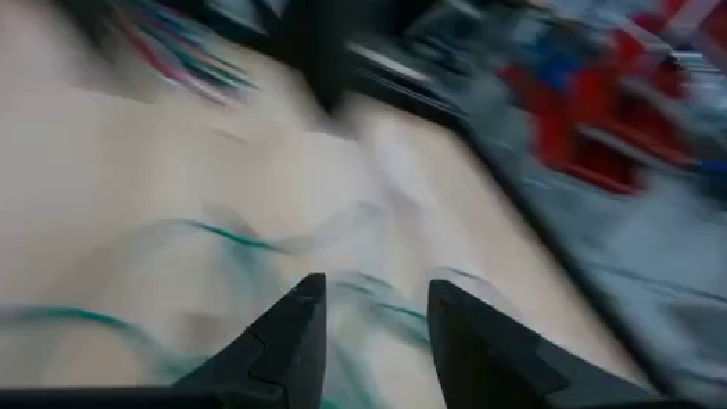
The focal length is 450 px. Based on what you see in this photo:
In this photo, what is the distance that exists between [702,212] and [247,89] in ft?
12.763

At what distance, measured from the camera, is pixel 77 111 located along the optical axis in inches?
9.89

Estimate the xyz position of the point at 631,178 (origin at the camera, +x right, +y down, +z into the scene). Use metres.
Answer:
(1.887, -0.184, 3.261)

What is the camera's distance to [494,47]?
3510 millimetres

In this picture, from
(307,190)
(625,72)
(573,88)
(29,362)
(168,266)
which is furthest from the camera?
(573,88)

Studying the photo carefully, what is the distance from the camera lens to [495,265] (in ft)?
1.251

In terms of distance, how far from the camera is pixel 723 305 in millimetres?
3270

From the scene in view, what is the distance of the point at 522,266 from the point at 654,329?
2613mm

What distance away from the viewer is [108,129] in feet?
0.833

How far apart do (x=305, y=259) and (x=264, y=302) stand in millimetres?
47

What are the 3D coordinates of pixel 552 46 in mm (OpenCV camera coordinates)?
(1264, -1060, 3102)

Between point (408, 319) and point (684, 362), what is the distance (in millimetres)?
2651

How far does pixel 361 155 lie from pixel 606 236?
3473 millimetres

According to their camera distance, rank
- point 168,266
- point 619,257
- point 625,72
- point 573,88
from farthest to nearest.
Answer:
point 619,257 > point 573,88 > point 625,72 > point 168,266

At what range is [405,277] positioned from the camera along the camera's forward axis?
0.299 m

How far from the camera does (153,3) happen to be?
0.394m

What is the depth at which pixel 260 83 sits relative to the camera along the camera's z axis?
407mm

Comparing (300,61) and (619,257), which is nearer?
(300,61)

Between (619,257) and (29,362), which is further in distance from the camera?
(619,257)

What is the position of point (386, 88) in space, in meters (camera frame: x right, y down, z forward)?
(0.026, -0.140, 0.546)

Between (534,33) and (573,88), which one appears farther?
(534,33)

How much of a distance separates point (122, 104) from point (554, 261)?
1.306 ft

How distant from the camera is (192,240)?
0.739ft
